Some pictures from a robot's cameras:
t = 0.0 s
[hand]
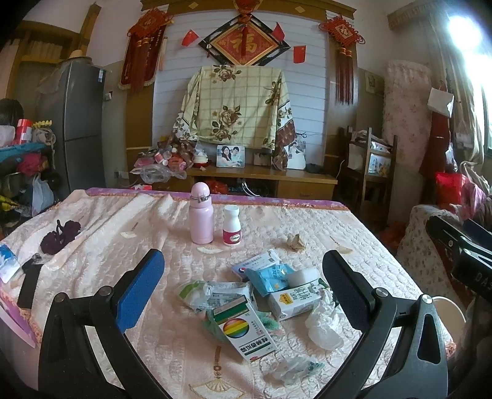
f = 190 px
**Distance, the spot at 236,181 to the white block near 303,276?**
138.7 cm

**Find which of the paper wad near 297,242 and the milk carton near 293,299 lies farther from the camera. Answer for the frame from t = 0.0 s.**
the paper wad

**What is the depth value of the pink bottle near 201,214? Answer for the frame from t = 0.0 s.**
48.2 cm

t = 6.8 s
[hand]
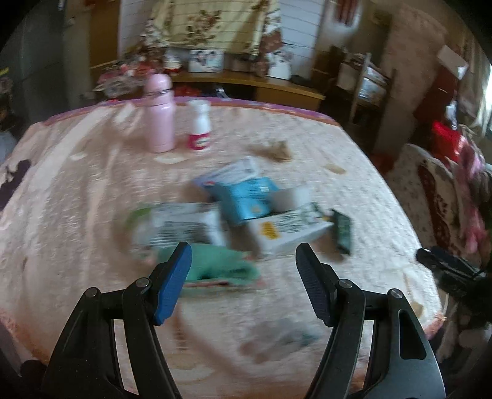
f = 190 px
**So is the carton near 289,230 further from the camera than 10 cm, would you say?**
yes

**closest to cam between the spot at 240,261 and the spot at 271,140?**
the spot at 240,261

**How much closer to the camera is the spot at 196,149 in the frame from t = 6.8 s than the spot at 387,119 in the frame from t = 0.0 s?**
95.1 cm

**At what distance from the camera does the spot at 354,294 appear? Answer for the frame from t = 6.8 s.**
6.2 cm

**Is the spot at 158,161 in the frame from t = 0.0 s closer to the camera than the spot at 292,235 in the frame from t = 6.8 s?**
no

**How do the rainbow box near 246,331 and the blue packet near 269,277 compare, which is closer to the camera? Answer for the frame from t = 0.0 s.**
the rainbow box

